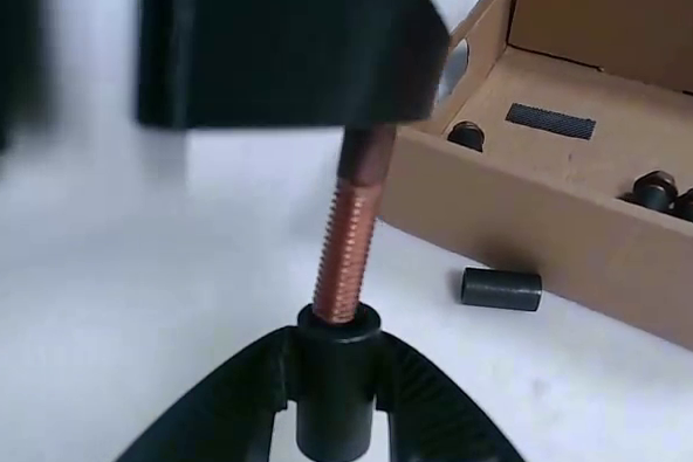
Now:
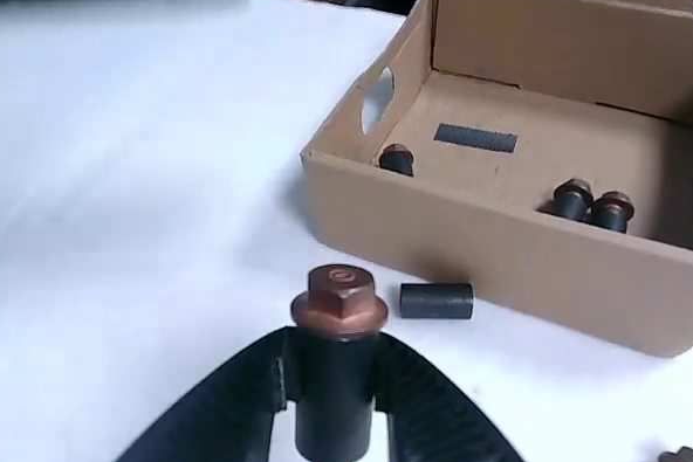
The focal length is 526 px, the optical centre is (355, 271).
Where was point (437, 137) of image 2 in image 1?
[509, 117]
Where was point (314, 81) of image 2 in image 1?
hidden
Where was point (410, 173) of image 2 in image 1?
[481, 151]
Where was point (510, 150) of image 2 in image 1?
[587, 136]
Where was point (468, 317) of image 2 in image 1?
[534, 309]
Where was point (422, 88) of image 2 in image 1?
[495, 64]
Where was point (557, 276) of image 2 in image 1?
[639, 274]
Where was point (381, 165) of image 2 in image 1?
[450, 141]
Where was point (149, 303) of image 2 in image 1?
[204, 267]
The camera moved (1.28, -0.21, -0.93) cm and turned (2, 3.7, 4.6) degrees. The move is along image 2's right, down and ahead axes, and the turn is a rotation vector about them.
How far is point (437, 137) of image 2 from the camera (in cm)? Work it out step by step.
Same point in image 1: (509, 117)
Lens distortion: small
Without the rotation = (509, 117) rotated by (-2, -3.7, -4.6) degrees = (460, 129)
Shift in x = 460 - 437 = 23 px
Pixels from centre = 460 - 355 = 105 px
Depth = (focal length · move right - pixels from centre · move ahead) / shift = (526 · 1.28 - 105 · (-0.93)) / 23 = (673.28 - (-97.65)) / 23 = 770.93 / 23 = 33.5 cm
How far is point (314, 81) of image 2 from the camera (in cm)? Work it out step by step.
Same point in image 1: hidden, so can't triangulate
Estimated depth ≈ 39.5 cm
